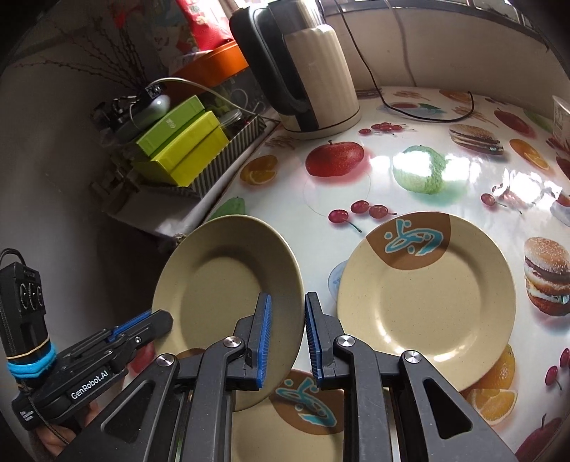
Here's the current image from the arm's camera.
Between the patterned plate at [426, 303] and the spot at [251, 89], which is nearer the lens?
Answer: The patterned plate at [426, 303].
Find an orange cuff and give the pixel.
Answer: Orange cuff not found.
